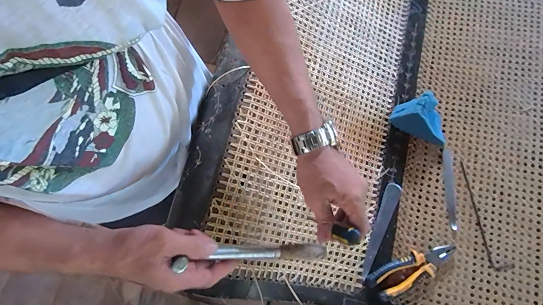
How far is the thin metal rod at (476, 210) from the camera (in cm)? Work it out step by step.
Edge pixels: (460, 161), (514, 267)
Physical span across the line of sight ~ 21.8 cm
Span in the image = sqrt((514 - 460)**2 + (267 - 161)**2) = 119 px
Focal length ~ 270 px
Distance = focal length * physical span / span in the image = 270 * 21.8 / 119 = 49.5 cm
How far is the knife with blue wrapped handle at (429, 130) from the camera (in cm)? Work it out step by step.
Edge pixels: (391, 113), (457, 228)
Physical span across the line of sight ~ 24.2 cm
Span in the image = sqrt((457 - 391)**2 + (228 - 113)**2) = 133 px
Distance = focal length * physical span / span in the image = 270 * 24.2 / 133 = 49.1 cm
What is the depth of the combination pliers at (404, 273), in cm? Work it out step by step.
Edge pixels: (367, 294), (455, 246)
Physical span across the line of sight ~ 17.7 cm
Span in the image = sqrt((455 - 367)**2 + (294 - 246)**2) = 100 px
Distance = focal length * physical span / span in the image = 270 * 17.7 / 100 = 47.8 cm
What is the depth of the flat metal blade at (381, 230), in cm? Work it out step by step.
Edge pixels: (395, 183), (363, 280)
Physical span across the line of sight ~ 19.4 cm
Span in the image = sqrt((395 - 363)**2 + (280 - 183)**2) = 102 px
Distance = focal length * physical span / span in the image = 270 * 19.4 / 102 = 51.4 cm
